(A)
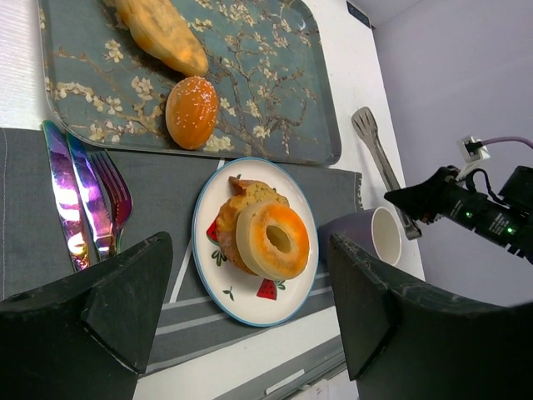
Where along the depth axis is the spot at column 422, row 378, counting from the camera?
67mm
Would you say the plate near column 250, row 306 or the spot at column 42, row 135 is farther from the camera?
the plate near column 250, row 306
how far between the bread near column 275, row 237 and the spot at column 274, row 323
106mm
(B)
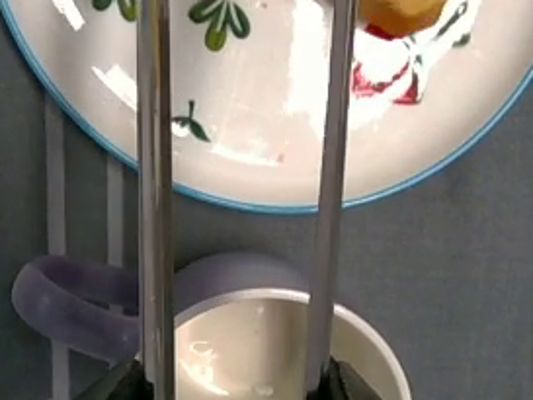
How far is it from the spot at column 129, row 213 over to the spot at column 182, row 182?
25mm
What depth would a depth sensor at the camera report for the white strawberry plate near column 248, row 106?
283mm
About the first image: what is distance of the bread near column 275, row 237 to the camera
364mm
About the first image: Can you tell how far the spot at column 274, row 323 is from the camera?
388mm
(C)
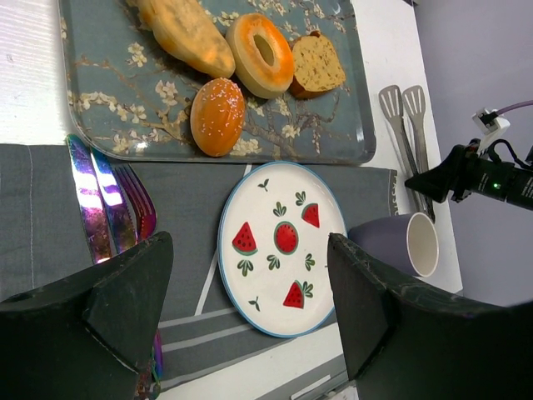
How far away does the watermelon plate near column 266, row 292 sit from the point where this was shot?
371mm
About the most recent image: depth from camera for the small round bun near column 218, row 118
318mm
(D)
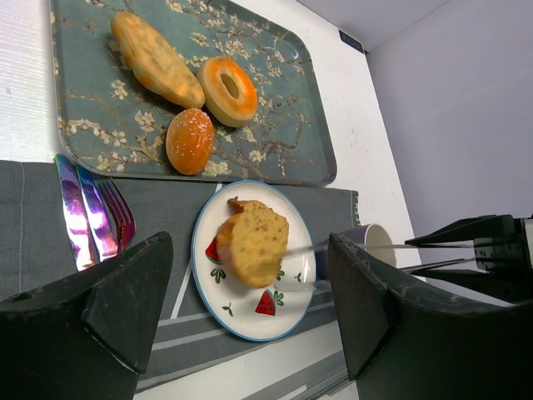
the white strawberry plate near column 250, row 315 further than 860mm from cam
nope
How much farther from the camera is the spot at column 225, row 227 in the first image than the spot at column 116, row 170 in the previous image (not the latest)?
74mm
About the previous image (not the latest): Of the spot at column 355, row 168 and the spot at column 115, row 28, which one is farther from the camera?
the spot at column 355, row 168
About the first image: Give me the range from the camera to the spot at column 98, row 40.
323mm
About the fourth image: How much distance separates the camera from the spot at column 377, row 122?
814mm
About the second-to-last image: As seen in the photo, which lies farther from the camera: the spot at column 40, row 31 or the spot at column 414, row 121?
the spot at column 414, row 121
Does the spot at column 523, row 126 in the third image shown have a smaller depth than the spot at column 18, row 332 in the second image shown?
nope
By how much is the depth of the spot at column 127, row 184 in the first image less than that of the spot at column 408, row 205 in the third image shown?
292mm
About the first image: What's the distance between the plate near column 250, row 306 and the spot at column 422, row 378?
326mm
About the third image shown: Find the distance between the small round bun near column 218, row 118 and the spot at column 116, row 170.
106mm
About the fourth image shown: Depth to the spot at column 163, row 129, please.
395mm
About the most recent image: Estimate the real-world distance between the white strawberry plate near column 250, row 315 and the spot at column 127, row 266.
326mm
